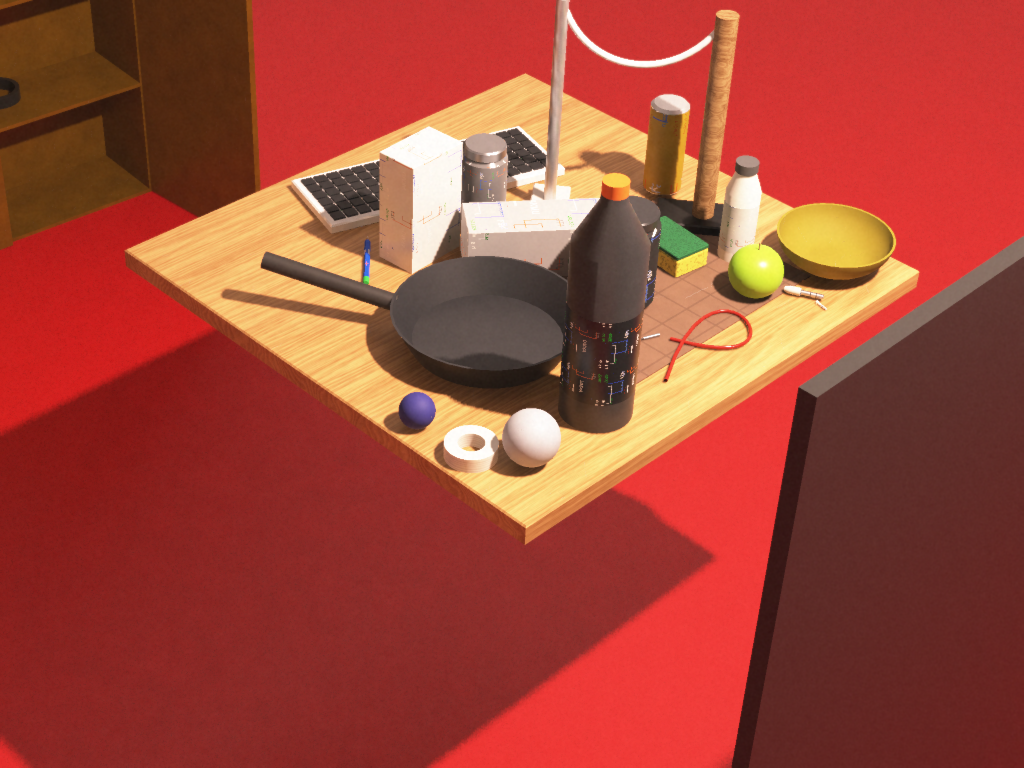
Input: How much distance separates the camera from the pencil near (366, 261)? Give it in m. Tell me briefly.
Output: Somewhere near 2.34 m.
Input: At what distance from the camera does point (652, 125) appear? Give it in m. Tell me briefly.
Output: That's 2.45 m.
Input: Point (521, 66) is further than the ball near (417, 410) by how much? Give it in m. Tell me briefly.
Output: Around 2.42 m, I think.
Input: Work out how far the box near (420, 199) is from the camera's viewpoint. Give it in m. Tell me briefly.
Output: Close to 2.28 m.
Input: camera distance: point (925, 658) less than point (797, 64)?
Output: Yes.
Input: Need to know the nearer one: point (183, 634) or point (406, 198). Tell me briefly.
Output: Should be point (406, 198).
